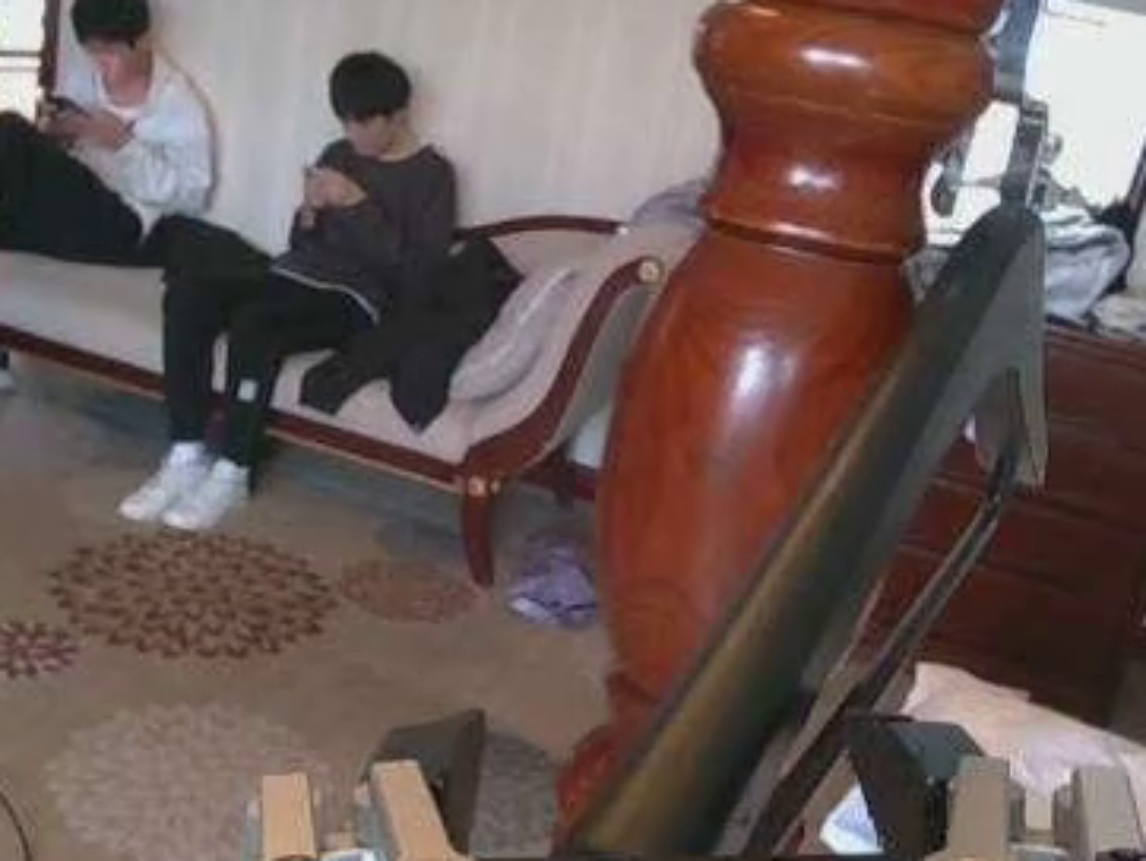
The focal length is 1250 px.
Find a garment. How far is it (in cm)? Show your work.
Position in the image: (365, 248)
Edge pixels: (346, 293), (399, 162)
Apparent span = sqrt((399 - 346)^2 + (293 - 162)^2) = 141 px
True span ≈ 39.1 cm
Depth = focal length * true span / apparent span = 1250 * 39.1 / 141 = 346.6 cm
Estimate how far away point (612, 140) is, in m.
3.378
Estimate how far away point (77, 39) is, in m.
3.382
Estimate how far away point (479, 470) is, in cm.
289.8
